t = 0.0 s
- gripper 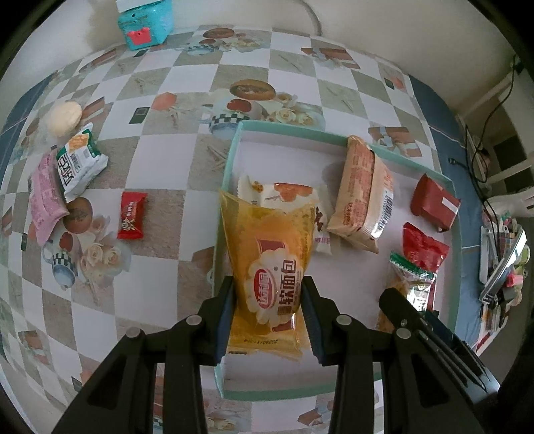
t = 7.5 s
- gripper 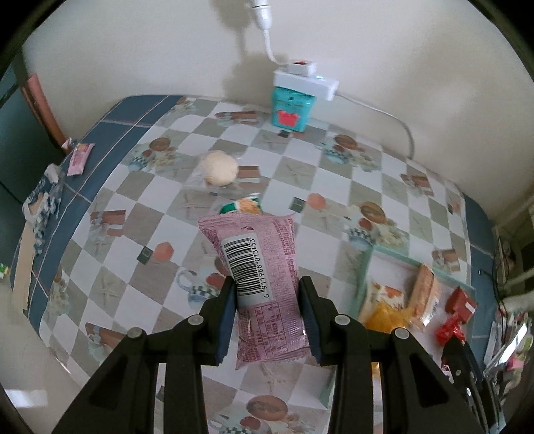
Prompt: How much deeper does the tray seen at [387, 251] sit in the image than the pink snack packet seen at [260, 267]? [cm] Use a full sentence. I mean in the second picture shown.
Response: Behind the pink snack packet seen at [260, 267], at a greater camera distance, sits the tray seen at [387, 251], by 14.9 cm.

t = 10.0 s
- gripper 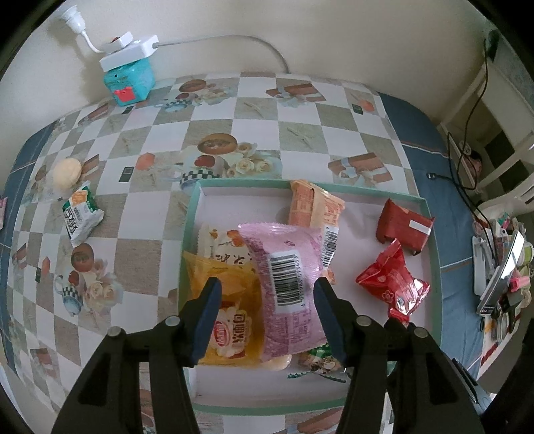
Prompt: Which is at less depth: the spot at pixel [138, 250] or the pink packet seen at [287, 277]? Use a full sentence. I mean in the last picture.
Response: Of the pink packet seen at [287, 277] and the spot at pixel [138, 250], the one nearer the lens is the pink packet seen at [287, 277].

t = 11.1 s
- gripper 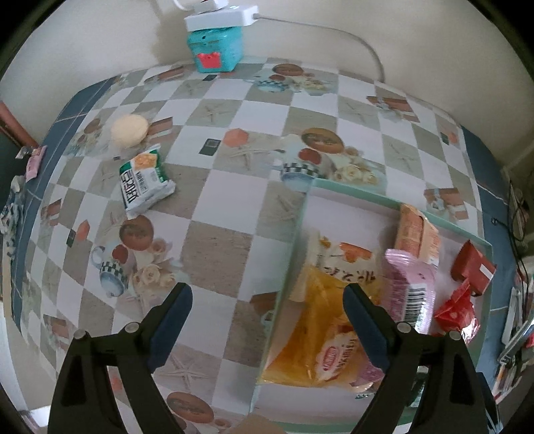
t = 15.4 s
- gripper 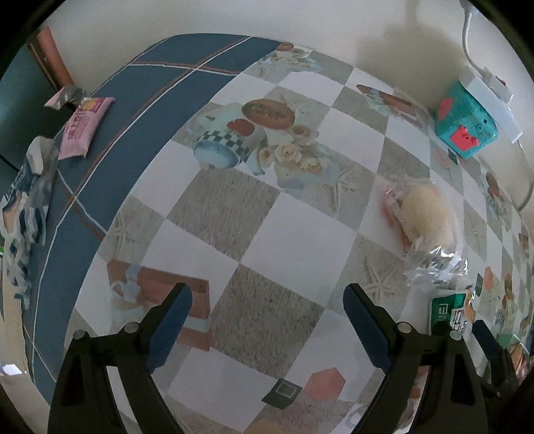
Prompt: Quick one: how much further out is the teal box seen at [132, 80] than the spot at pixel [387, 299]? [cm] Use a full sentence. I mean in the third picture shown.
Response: The depth gap between the spot at pixel [387, 299] and the farther teal box seen at [132, 80] is 6.1 cm.

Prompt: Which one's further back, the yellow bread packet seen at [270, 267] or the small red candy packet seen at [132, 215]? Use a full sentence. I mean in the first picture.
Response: Checking the yellow bread packet seen at [270, 267] against the small red candy packet seen at [132, 215], the farther from the camera turns out to be the small red candy packet.

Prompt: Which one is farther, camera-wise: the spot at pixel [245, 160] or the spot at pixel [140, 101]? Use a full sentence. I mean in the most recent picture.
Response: Seen from the camera, of the spot at pixel [245, 160] and the spot at pixel [140, 101] the further one is the spot at pixel [140, 101].

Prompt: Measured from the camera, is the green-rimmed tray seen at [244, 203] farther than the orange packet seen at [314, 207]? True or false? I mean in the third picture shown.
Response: True.

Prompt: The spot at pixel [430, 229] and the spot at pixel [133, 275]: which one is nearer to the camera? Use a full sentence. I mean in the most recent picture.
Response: Looking at the spot at pixel [430, 229] and the spot at pixel [133, 275], what sits nearer the lens is the spot at pixel [430, 229].

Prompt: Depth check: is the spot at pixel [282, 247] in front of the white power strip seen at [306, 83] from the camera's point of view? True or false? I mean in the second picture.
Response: True.

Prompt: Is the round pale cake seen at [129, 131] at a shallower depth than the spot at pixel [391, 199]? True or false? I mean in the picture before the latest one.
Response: False.

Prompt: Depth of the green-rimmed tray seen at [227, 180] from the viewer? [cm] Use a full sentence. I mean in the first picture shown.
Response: The distance from the camera to the green-rimmed tray seen at [227, 180] is 14.5 cm.

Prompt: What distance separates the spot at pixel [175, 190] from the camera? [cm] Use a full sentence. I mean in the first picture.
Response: Measured from the camera, the spot at pixel [175, 190] is 16.4 cm away.

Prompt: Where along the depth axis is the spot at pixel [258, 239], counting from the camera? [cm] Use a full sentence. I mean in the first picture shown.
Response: The camera is separated from the spot at pixel [258, 239] by 10.5 cm.

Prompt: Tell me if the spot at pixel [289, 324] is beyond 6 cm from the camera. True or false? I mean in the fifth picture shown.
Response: True.

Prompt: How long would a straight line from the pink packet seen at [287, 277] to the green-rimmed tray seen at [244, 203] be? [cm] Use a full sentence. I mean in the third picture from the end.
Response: The Euclidean distance from the pink packet seen at [287, 277] to the green-rimmed tray seen at [244, 203] measures 11.4 cm.

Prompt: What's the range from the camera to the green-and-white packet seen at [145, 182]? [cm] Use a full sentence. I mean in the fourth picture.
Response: The camera depth at the green-and-white packet seen at [145, 182] is 18.0 cm.

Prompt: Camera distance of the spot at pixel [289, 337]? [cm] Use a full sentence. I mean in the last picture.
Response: The camera sees the spot at pixel [289, 337] at a depth of 12.0 cm.

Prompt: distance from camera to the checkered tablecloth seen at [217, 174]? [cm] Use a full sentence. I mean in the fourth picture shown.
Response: The distance between the lens and the checkered tablecloth seen at [217, 174] is 20.8 cm.

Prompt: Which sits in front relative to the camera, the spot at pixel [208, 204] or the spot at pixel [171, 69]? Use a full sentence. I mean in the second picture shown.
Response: Between the spot at pixel [208, 204] and the spot at pixel [171, 69], the one more in the foreground is the spot at pixel [208, 204].

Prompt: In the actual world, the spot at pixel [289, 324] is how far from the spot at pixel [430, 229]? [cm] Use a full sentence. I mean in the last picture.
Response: The real-world distance between the spot at pixel [289, 324] and the spot at pixel [430, 229] is approximately 11.4 cm.

